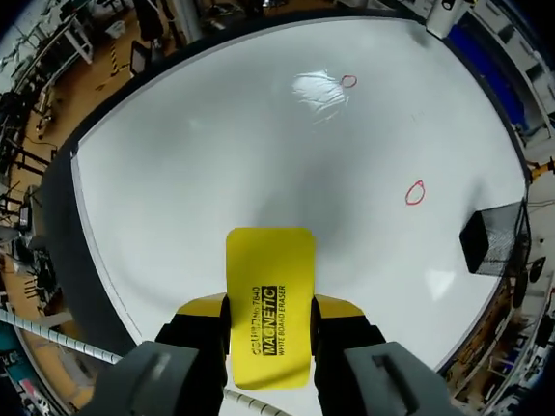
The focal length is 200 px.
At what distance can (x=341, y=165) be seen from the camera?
19.3cm

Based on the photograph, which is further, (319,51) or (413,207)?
(319,51)

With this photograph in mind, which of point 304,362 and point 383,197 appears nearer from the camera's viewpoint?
point 304,362

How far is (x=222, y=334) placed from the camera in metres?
0.073

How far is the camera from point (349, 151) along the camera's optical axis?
0.196 m

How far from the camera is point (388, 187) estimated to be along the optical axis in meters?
0.192

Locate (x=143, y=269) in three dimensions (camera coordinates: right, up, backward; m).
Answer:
(-0.136, -0.063, -0.168)

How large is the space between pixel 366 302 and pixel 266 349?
0.128 m

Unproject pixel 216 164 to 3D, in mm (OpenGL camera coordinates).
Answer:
(-59, 42, -188)

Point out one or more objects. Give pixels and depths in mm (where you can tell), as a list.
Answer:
- eraser [267, 302]: 94 mm
- holder [490, 238]

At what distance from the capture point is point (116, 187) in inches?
7.06

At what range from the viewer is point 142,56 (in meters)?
0.565

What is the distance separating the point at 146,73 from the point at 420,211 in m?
0.414

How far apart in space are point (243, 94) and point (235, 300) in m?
0.207

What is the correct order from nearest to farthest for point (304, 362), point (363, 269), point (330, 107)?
point (304, 362) < point (363, 269) < point (330, 107)

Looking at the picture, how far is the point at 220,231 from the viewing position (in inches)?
7.01

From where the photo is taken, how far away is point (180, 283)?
16.8 centimetres

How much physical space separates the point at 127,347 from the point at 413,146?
16.83 inches
